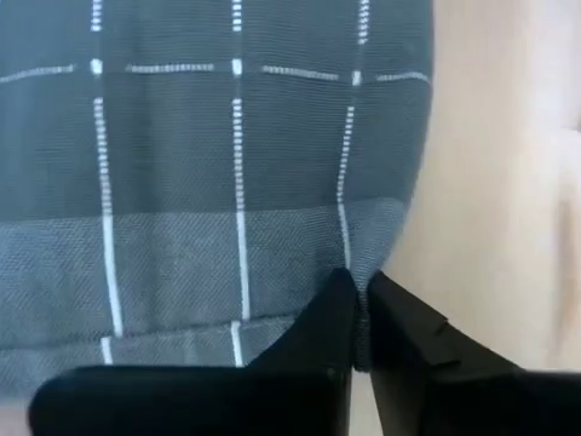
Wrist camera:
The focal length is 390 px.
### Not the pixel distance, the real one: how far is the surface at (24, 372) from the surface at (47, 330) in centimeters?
1.3 cm

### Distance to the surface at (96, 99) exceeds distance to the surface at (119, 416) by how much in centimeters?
7.4 cm

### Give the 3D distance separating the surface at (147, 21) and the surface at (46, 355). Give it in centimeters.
9.7 cm

